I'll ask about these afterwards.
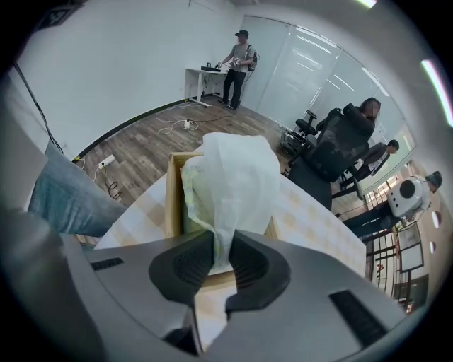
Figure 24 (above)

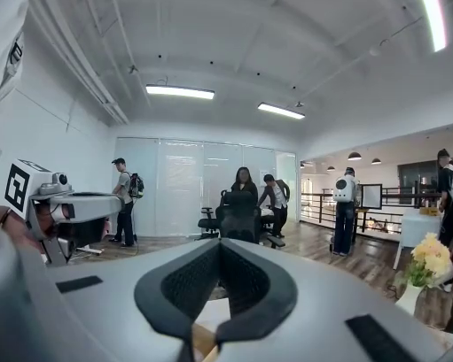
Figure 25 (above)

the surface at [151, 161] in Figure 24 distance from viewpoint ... 111 cm
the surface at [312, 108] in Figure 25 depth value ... 344 cm
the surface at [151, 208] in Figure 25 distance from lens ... 294 cm
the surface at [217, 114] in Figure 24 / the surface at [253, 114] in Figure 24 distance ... 108 cm
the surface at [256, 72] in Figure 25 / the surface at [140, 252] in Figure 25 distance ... 449 cm
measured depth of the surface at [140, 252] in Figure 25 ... 207 cm
